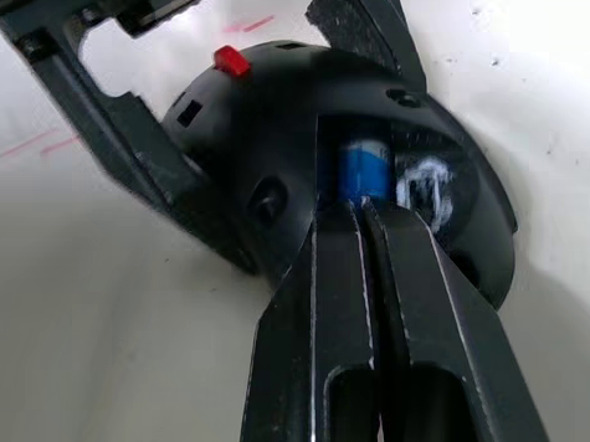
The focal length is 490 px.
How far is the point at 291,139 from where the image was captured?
4.23 inches

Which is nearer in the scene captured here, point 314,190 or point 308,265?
point 308,265

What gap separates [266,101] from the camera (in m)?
0.114

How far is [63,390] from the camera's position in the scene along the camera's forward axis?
11.5cm

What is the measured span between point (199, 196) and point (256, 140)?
1.8cm

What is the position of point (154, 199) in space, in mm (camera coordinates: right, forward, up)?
(-30, 106, 5)

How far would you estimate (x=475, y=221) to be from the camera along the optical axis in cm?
10.2

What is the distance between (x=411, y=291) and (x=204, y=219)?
58 millimetres

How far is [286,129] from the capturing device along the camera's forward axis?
108 mm

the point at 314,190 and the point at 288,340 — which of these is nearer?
the point at 288,340

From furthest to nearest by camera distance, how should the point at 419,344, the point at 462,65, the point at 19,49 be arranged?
the point at 462,65 > the point at 19,49 > the point at 419,344

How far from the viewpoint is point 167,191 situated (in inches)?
4.20

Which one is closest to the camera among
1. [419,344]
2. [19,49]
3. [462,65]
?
[419,344]

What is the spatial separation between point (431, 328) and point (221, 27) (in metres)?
0.159

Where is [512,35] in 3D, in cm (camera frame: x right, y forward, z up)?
(7.0, 14.9, 5.9)

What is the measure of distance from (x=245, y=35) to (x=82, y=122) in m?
0.093

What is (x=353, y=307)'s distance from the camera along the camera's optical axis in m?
0.063

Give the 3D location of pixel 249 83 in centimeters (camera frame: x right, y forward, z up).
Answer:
(-1.1, 11.9, 3.4)

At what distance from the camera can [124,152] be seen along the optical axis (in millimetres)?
105

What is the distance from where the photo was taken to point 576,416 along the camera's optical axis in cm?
9.0

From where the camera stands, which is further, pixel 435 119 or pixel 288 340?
pixel 435 119

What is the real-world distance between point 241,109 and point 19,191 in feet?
0.288

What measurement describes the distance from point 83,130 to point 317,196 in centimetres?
5.2
